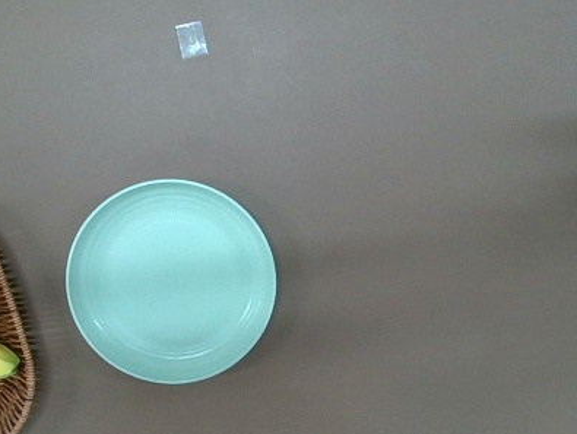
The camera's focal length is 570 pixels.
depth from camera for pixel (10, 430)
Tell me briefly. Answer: Around 0.514 meters.
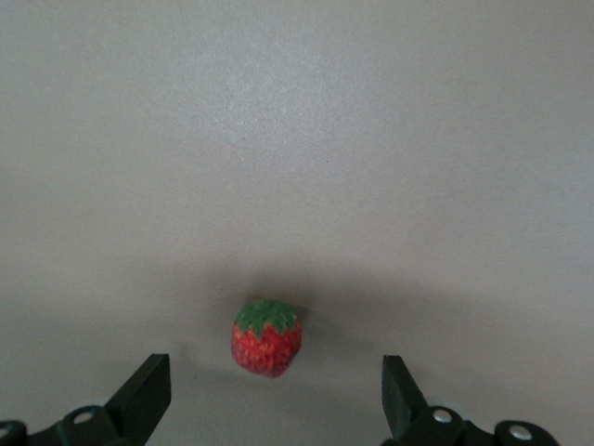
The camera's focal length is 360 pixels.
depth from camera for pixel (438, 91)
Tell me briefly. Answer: Around 0.166 meters.
